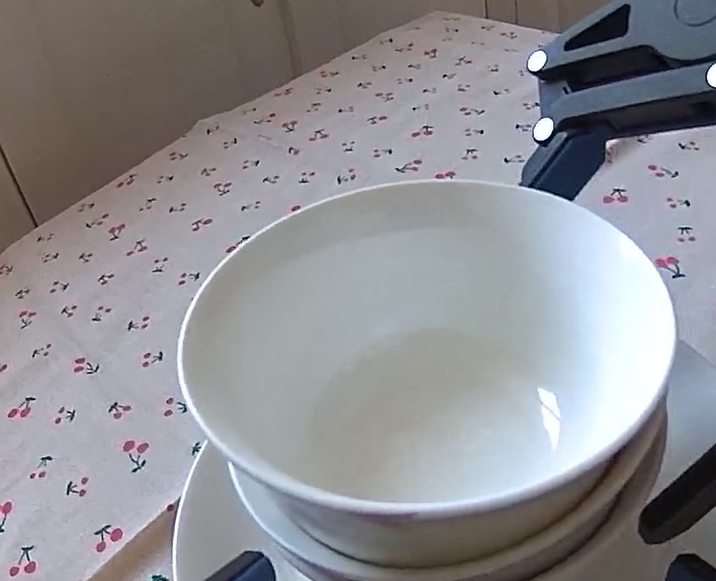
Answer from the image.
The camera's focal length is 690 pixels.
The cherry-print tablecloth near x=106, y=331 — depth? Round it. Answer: 38 centimeters.
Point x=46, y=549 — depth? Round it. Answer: 28 centimeters.
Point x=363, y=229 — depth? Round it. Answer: 18 centimeters.
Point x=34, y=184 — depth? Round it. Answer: 71 centimeters.
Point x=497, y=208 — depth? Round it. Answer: 17 centimeters.
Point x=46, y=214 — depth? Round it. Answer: 73 centimeters.
